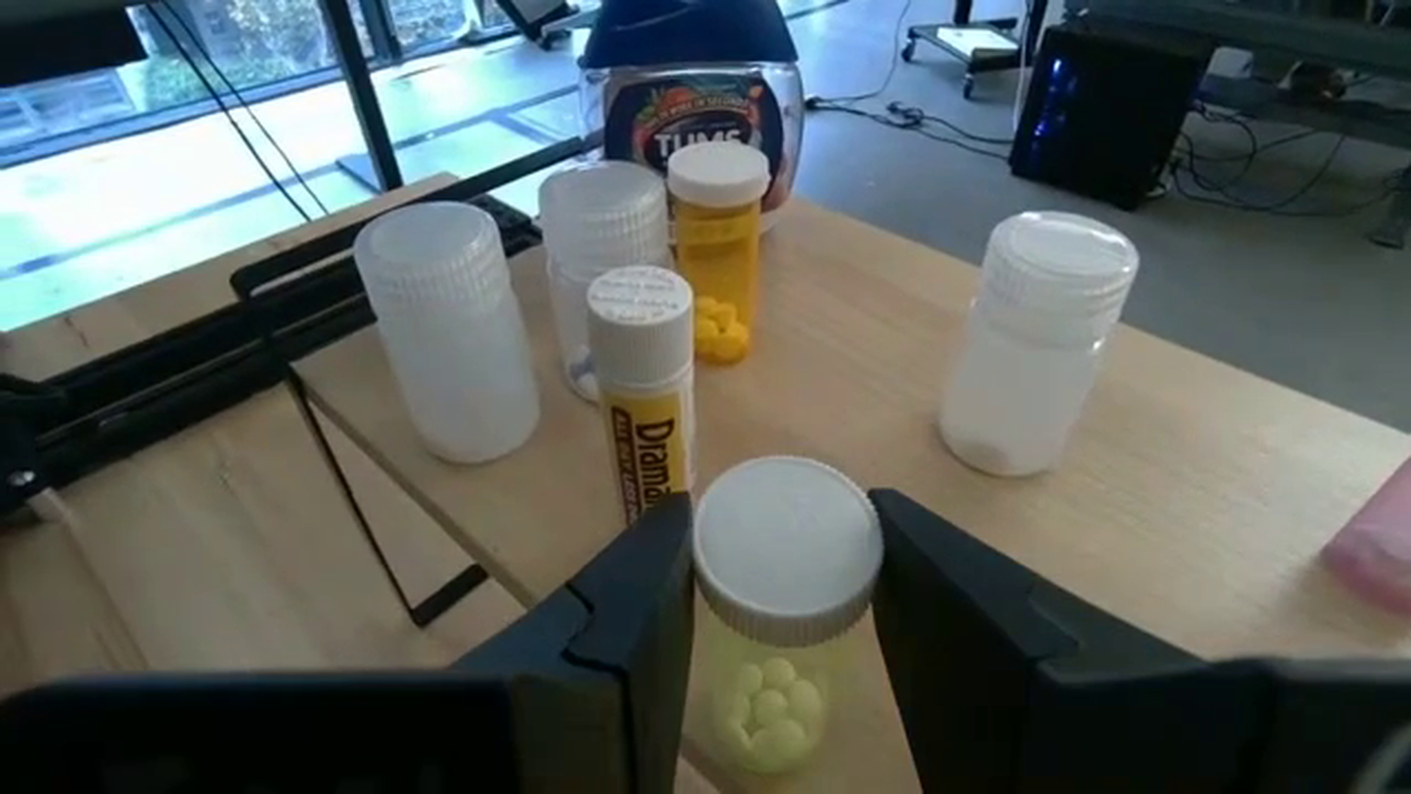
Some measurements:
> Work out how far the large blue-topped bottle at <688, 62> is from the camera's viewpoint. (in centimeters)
about 22.2 cm
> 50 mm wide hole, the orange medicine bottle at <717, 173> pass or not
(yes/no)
yes
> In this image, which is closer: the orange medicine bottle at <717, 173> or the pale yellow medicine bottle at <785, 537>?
the pale yellow medicine bottle
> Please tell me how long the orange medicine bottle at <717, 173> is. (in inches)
about 2.5 in
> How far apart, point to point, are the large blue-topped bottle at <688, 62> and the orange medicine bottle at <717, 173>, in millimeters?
about 60 mm
